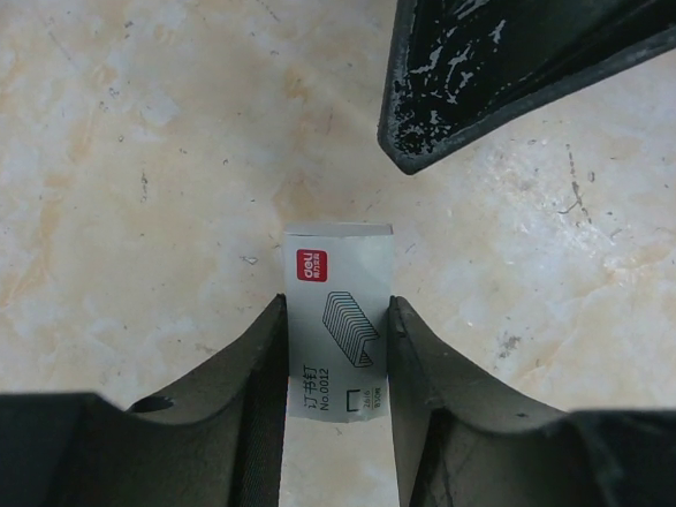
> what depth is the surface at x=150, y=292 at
0.198 m
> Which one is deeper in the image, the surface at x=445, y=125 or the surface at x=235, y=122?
the surface at x=235, y=122
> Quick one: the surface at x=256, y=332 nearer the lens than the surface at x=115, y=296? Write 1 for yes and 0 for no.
1
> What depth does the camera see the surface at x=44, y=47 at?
0.200 m
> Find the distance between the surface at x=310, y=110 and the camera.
0.198 m
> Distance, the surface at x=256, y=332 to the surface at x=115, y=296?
0.111 m
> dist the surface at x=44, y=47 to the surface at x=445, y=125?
0.180 m
